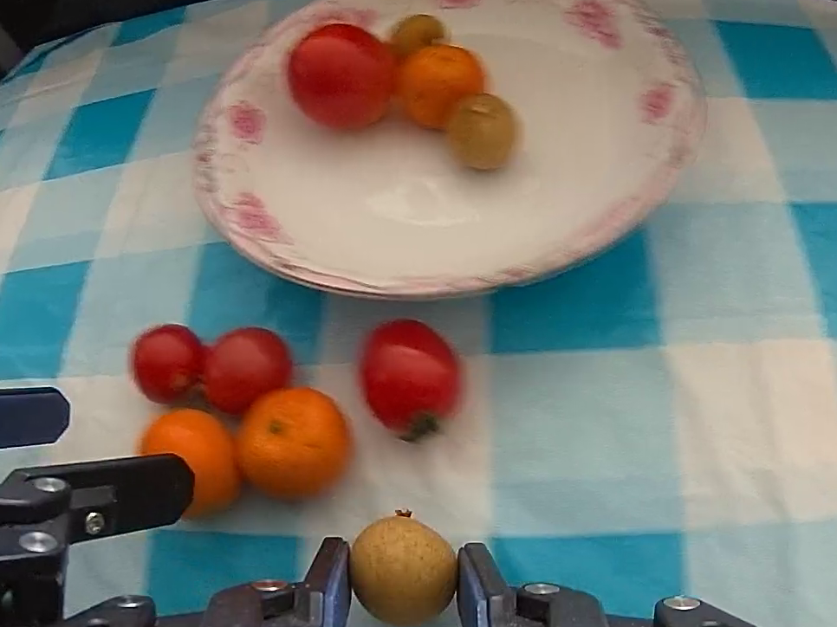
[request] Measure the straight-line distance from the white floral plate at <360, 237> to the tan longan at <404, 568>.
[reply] 12.4 cm
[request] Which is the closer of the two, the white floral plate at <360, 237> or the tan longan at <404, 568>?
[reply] the tan longan
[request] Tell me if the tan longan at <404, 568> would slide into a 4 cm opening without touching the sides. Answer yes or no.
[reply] yes
